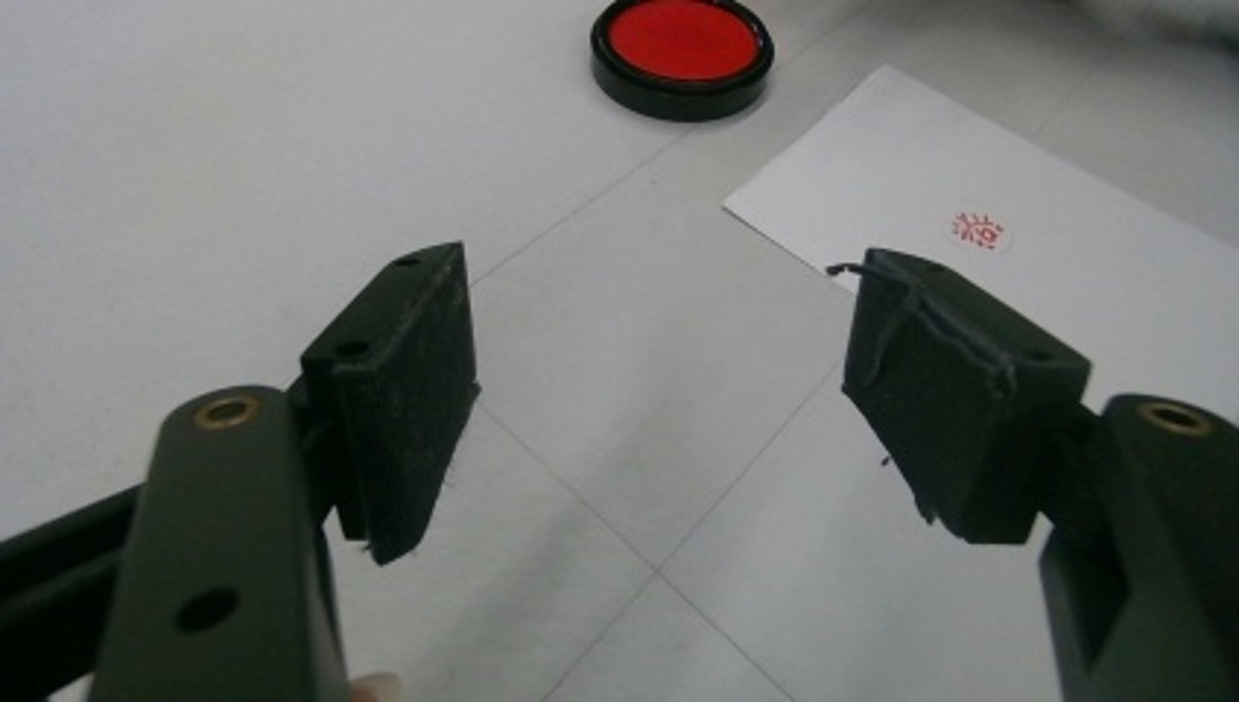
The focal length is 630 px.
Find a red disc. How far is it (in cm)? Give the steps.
Location: (682, 39)
Endpoints: (612, 40), (755, 40)
Apparent span = 755 − 612 = 143 px
Actual span ≈ 5.4 cm
Depth = focal length × actual span ÷ apparent span = 630 × 5.4 ÷ 143 = 23.8 cm
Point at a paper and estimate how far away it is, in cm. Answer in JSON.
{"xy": [910, 179], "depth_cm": 21.7}
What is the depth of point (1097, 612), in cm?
6.2
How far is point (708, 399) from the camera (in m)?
0.166
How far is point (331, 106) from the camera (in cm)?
22.2
